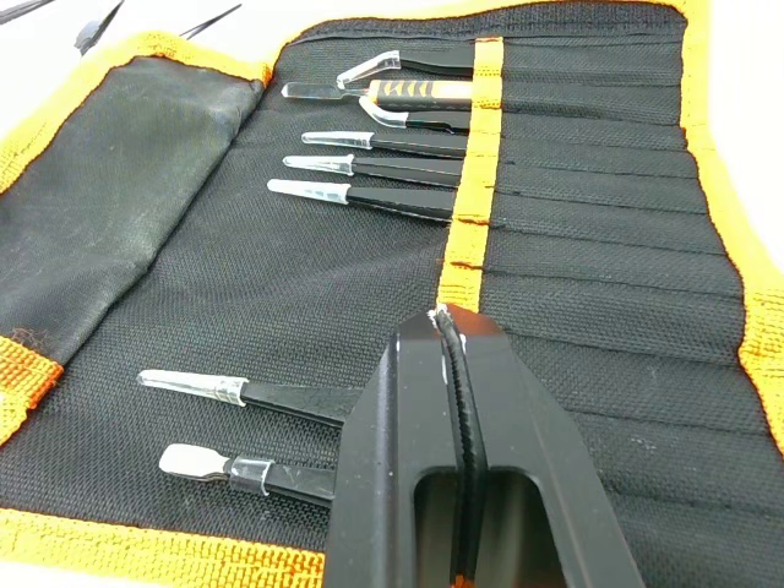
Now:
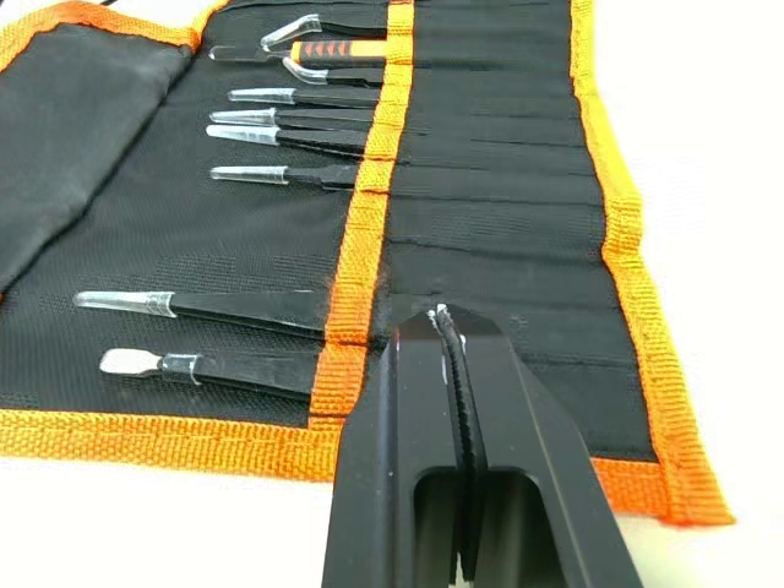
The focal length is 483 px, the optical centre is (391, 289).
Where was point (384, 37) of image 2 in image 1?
[469, 77]
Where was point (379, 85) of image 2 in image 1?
[464, 131]
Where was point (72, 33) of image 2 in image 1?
[146, 67]
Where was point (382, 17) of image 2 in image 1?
[468, 55]
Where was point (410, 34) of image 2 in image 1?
[499, 75]
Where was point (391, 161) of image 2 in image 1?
[484, 224]
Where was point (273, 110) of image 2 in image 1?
[350, 157]
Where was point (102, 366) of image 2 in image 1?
[162, 464]
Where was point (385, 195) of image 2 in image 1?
[479, 270]
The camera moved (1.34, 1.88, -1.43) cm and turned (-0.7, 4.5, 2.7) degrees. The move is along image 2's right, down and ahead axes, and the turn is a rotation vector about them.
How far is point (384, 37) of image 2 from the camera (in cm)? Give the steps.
In image 1: (469, 77)
Lens distortion: small
Corrected for the turn = (469, 77) rotated by (0.7, -4.5, -2.7) degrees = (421, 69)
Disparity in x = 421 - 384 = 37 px
Pixels from centre = 421 - 391 = 30 px
Depth = (focal length · move right - pixels from centre · move ahead) / disparity = (483 · 1.34 - 30 · (-1.43)) / 37 = (647.22 - (-42.9)) / 37 = 690.12 / 37 = 18.7 cm
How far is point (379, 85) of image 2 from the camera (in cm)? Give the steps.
In image 1: (464, 131)
Lens distortion: small
Corrected for the turn = (464, 131) rotated by (0.7, -4.5, -2.7) degrees = (418, 123)
Disparity in x = 418 - 379 = 39 px
Pixels from centre = 418 - 391 = 27 px
Depth = (focal length · move right - pixels from centre · move ahead) / disparity = (483 · 1.34 - 27 · (-1.43)) / 39 = (647.22 - (-38.61)) / 39 = 685.83 / 39 = 17.6 cm
